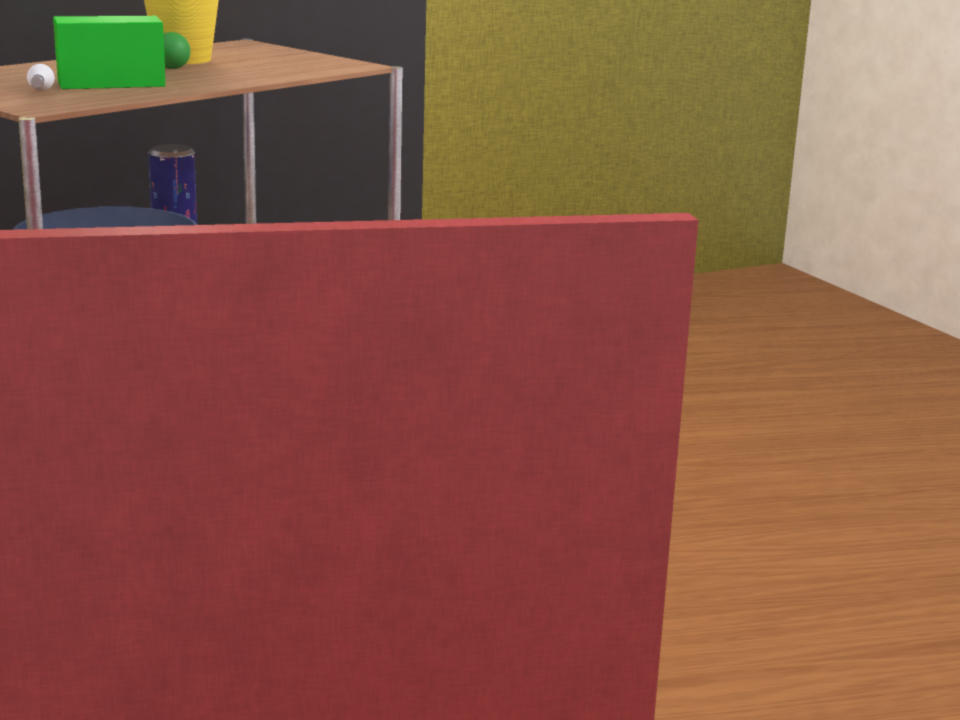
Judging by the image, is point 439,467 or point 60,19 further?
point 60,19

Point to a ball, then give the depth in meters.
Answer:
(175, 50), 1.572 meters

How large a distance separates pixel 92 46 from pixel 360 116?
58.6cm

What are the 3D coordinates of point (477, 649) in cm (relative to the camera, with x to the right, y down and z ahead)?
(-0.2, 22.0, 110.7)

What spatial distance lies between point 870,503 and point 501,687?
2273 millimetres

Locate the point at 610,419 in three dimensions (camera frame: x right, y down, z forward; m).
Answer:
(0.095, 0.043, 1.063)

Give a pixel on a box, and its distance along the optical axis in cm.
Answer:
(109, 52), 146.4 cm

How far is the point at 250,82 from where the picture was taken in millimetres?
1535

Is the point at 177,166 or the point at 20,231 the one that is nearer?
the point at 20,231

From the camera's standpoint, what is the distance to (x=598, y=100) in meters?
4.45

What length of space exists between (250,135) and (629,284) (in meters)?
0.95

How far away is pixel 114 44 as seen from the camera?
4.800 feet

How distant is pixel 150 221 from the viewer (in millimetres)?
1641

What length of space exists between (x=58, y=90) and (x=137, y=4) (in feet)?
1.53

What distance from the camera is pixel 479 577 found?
1.09 m

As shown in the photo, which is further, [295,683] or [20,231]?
[295,683]

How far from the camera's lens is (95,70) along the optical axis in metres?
1.47

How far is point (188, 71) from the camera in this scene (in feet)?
5.20

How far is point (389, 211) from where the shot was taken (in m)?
1.71
